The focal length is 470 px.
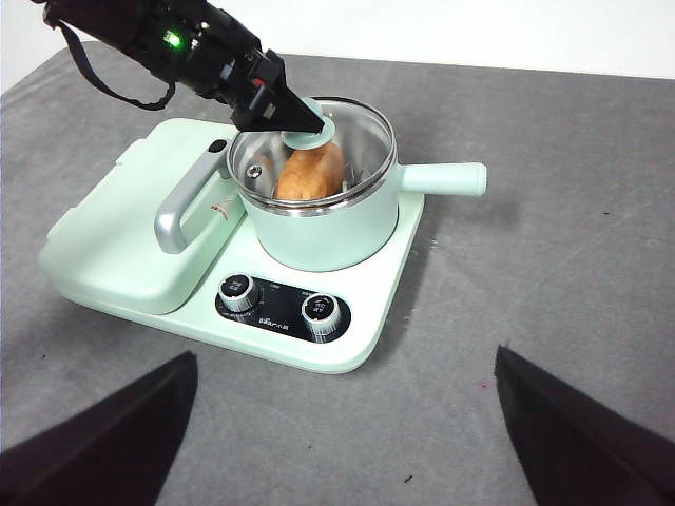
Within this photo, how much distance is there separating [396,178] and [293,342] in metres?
0.17

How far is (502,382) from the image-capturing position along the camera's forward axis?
0.384ft

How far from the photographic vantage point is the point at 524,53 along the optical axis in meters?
0.73

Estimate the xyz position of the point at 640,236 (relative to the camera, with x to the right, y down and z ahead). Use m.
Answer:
(0.317, -0.016, 0.515)

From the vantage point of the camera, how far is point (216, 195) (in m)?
0.49

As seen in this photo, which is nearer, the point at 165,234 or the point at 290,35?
the point at 165,234

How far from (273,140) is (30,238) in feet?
1.28

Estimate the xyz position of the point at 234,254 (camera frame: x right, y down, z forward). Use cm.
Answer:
(-11.5, 0.3, 49.0)

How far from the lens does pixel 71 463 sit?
0.07 metres

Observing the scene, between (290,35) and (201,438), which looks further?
(290,35)

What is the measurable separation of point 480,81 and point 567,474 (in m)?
0.73

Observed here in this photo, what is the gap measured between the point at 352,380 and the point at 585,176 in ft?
1.25

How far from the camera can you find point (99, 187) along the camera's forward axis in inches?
21.13

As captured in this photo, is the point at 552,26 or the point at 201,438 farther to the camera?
the point at 552,26

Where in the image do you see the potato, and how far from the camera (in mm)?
(311, 172), 436 mm

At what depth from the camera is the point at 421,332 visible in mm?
471

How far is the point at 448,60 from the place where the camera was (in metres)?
0.78

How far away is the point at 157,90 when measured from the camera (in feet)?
2.71
